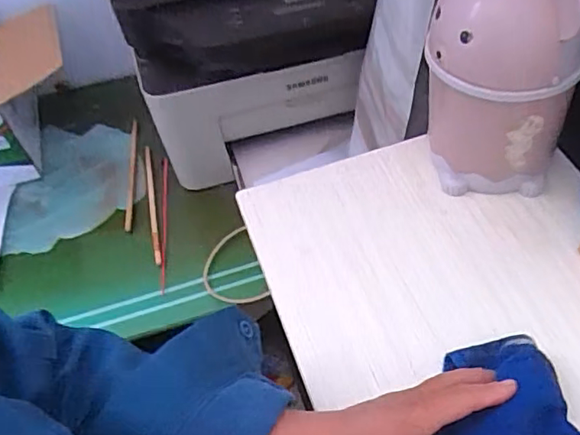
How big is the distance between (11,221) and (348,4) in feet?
1.804

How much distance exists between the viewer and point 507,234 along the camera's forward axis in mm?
513

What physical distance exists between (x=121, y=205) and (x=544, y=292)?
0.613 metres

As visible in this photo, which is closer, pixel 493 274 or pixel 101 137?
pixel 493 274

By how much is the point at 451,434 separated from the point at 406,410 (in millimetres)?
38

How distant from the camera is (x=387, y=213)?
1.792 ft

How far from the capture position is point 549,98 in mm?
463

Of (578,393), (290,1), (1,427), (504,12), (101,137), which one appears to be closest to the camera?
(1,427)

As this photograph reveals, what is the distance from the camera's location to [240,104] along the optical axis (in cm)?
77.4

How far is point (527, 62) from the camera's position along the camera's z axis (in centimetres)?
45.1

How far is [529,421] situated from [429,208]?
9.65 inches

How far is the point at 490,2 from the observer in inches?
18.75

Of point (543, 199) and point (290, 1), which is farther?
point (290, 1)

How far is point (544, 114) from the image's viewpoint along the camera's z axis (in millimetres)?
479

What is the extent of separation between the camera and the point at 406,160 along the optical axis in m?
0.593

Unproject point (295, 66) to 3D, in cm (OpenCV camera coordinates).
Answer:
(1.2, -18.4, 74.9)

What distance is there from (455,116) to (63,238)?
1.817 ft

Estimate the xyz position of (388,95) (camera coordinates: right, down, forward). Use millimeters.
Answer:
(115, -136, 664)

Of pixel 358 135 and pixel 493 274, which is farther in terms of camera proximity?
pixel 358 135

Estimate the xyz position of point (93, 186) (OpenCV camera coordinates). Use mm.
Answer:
(-277, -39, 897)

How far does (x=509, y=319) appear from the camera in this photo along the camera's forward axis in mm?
444

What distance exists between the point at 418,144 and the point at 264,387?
0.351 m

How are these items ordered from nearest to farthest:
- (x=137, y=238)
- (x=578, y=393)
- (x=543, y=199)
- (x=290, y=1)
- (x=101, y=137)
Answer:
(x=578, y=393), (x=543, y=199), (x=290, y=1), (x=137, y=238), (x=101, y=137)
